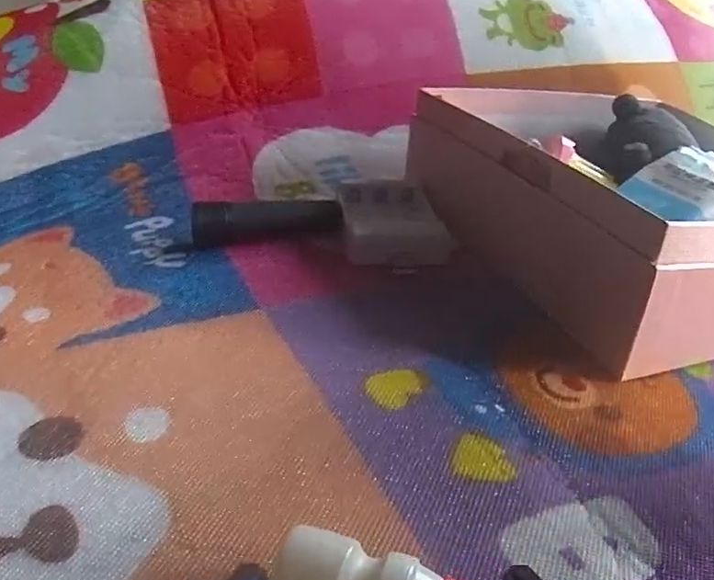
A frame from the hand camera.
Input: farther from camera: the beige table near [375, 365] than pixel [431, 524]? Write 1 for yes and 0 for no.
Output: I can't see the beige table here.
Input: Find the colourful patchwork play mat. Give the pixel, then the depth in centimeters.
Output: [14, 377], 24 centimeters
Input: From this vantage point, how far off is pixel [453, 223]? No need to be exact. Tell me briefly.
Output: The photo places pixel [453, 223] at a depth of 36 centimeters.
